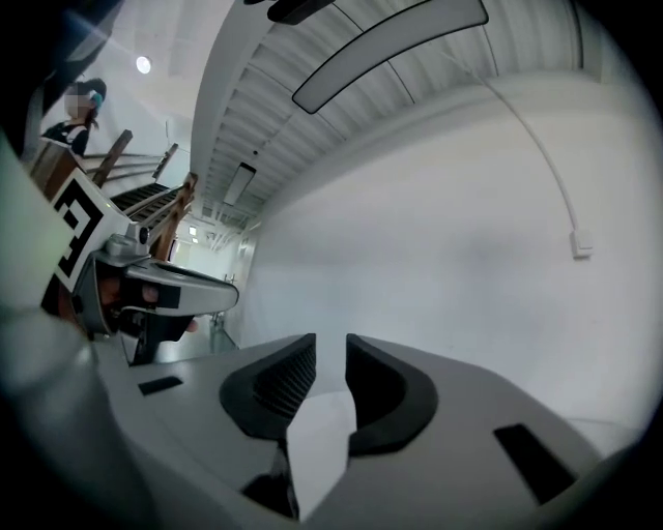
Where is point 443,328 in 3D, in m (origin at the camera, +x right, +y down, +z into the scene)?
(0.392, 0.231, 0.465)

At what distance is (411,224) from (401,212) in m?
0.09

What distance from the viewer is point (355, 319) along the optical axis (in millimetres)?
758

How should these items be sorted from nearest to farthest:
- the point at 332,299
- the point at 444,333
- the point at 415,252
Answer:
the point at 444,333, the point at 415,252, the point at 332,299

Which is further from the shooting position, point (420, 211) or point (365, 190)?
point (365, 190)

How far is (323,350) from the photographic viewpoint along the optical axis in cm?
84.8

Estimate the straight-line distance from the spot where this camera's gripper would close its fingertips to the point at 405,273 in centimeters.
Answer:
62.1

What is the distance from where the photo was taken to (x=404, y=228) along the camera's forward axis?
0.70 meters

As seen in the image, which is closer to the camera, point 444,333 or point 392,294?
point 444,333

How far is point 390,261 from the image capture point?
0.71 m

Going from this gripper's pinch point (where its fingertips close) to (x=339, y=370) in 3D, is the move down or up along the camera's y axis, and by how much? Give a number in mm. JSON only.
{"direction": "down", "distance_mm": 503}

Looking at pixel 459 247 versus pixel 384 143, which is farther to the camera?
pixel 384 143

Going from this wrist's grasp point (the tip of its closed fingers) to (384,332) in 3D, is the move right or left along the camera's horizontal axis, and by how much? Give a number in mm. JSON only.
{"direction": "right", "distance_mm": 231}

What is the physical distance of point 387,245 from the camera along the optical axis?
743 millimetres

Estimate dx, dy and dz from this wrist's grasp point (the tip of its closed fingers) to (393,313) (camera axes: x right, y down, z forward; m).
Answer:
(0.264, 0.159, 0.522)

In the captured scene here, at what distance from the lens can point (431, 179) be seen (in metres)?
0.64

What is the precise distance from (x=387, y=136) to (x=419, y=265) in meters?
1.02

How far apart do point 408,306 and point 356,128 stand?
1.68 meters

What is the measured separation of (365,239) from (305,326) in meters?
0.70

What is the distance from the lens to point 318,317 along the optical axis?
0.96 m

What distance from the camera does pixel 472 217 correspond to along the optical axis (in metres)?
0.47

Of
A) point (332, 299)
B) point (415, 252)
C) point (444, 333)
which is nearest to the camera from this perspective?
point (444, 333)

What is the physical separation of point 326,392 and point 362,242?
0.88 meters

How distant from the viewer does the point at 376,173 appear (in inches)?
36.98

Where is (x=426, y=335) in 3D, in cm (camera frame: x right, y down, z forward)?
(34.6, 26.9, 50.3)

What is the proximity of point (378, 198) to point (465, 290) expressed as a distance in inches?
26.22

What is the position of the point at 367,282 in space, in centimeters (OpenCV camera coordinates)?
(17.3, 9.4, 77.4)
